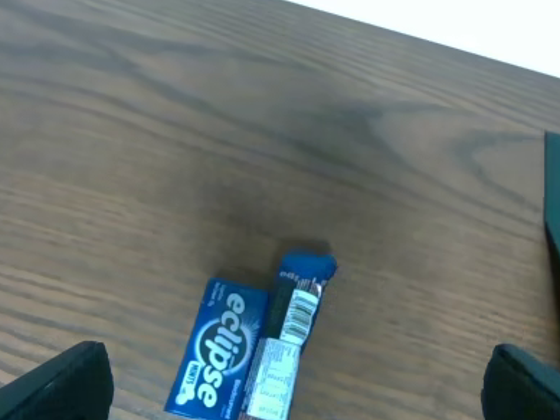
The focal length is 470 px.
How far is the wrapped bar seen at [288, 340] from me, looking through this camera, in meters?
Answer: 0.263 meters
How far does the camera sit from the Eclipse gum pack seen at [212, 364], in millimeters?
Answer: 258 millimeters
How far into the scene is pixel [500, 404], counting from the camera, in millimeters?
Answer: 87 millimeters
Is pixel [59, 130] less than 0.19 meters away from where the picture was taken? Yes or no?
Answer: no
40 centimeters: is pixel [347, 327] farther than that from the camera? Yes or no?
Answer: no
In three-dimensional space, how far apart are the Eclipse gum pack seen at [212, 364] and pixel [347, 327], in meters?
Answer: 0.089 meters
